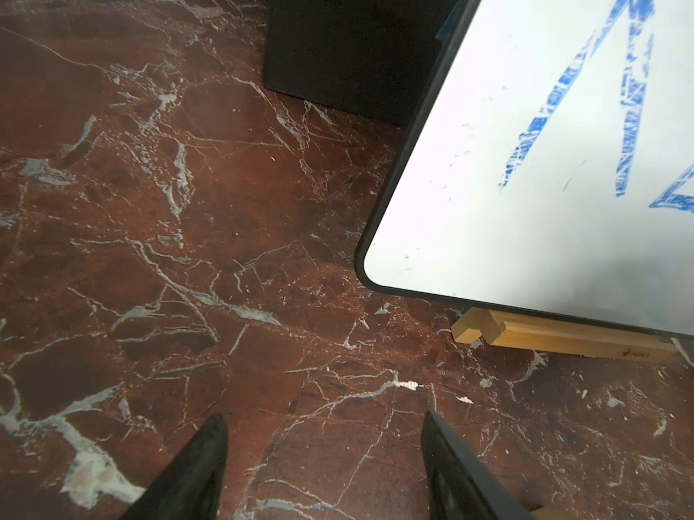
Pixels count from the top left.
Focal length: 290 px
1. Tell me the distance from the viewpoint to the surface at column 413, row 243. (in metres) Just the number.
0.17
2. Now find how far the surface at column 578, row 407 is from the surface at column 607, row 20. (in metres) Just the number.
0.30
3. Estimate the camera's range to the surface at column 607, row 20. (in metres) Just the number.
0.12
4. What's the depth to the surface at column 612, row 379 (metres)? Just the number.
0.32
5. How far is the surface at column 578, row 407 beyond the surface at column 147, row 234 as seen from the camera (metres)? Just the number.
0.09
